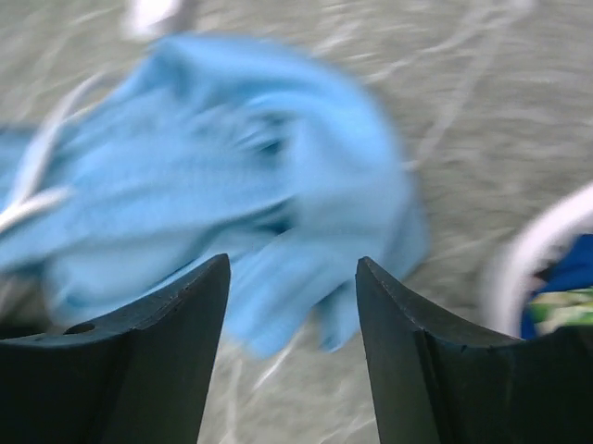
Q1. How far is it from the fingertips to the blue cloth at x=571, y=273? Give it in m. Leave out the unit.
A1. 0.191

Q2. How far does the hand need to go straight ahead to be even with the white basket at x=544, y=240? Give it in m. Leave out the unit.
A2. 0.027

Q3. Relative to the gripper, how far over to the left or right is the white basket at x=544, y=240? Give it in m.
A3. right by 0.125

